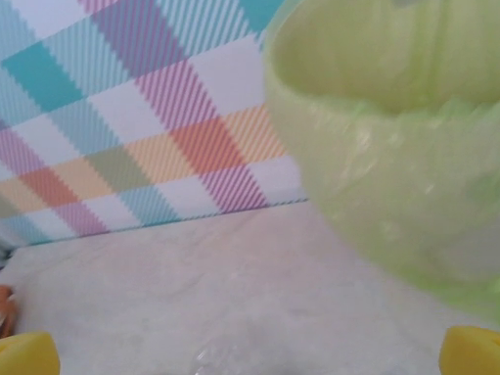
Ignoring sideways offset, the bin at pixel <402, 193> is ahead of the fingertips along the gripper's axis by 0.081 m.
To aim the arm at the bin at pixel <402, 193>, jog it 0.067 m right and 0.005 m up.
